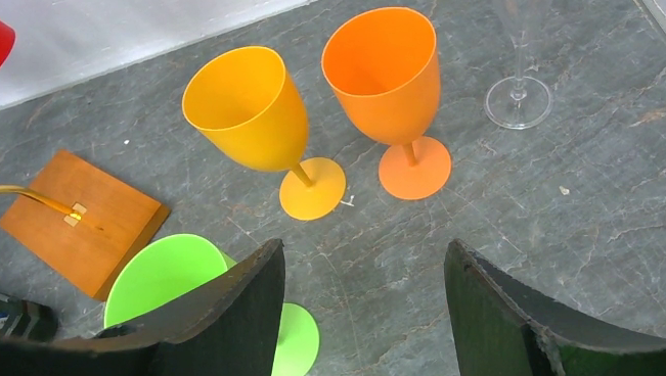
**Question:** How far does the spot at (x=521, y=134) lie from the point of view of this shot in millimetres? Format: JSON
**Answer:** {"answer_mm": 426}

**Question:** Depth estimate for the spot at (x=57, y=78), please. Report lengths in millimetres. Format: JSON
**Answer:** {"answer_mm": 732}

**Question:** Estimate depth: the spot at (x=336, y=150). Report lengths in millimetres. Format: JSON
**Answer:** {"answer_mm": 490}

